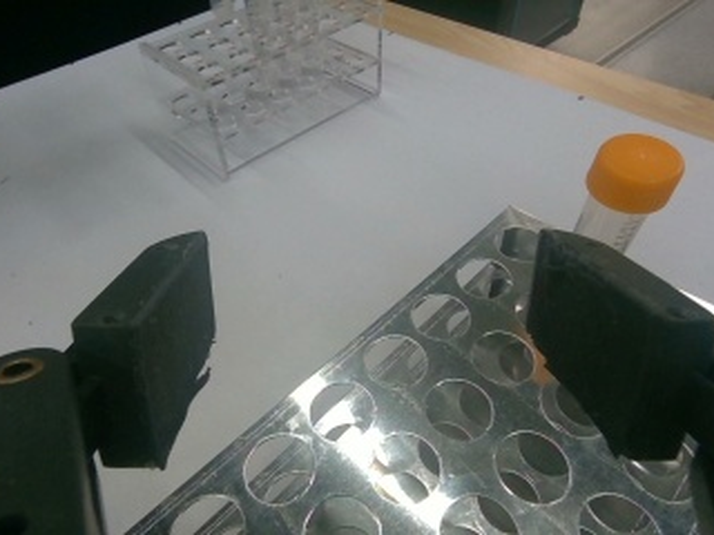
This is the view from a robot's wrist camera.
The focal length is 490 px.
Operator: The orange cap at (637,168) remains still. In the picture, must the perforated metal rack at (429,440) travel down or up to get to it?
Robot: Up.
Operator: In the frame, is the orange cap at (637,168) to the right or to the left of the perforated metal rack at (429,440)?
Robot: Right.
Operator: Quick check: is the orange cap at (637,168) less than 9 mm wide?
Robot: No.
